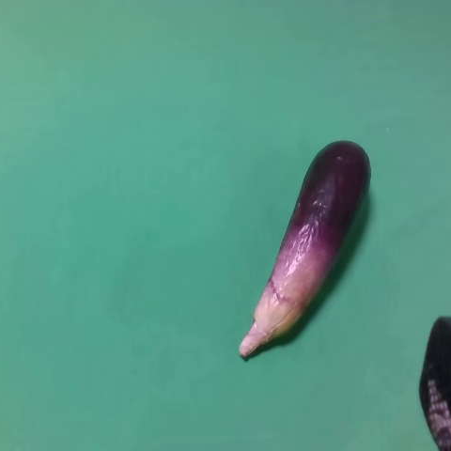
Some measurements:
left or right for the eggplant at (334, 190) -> My answer: right.
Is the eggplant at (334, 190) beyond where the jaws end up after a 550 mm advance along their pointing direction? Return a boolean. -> False
